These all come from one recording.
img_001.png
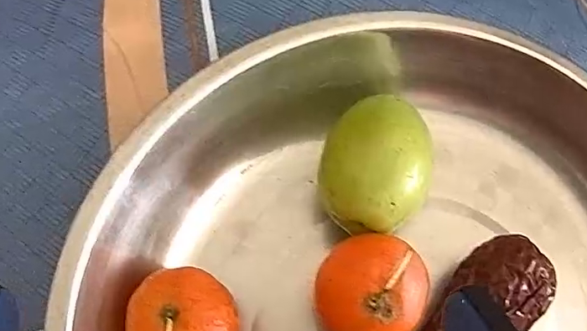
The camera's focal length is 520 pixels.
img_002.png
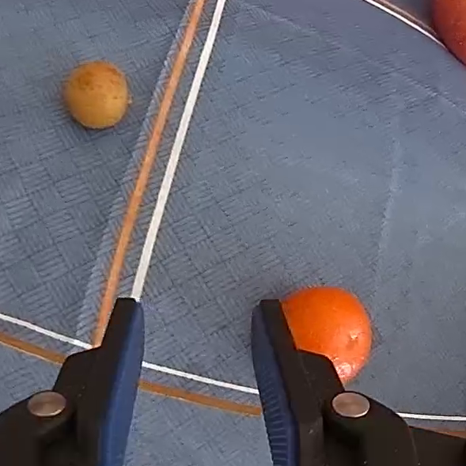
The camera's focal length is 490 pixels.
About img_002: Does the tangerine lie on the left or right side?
Right.
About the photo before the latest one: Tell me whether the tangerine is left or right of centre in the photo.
Left.
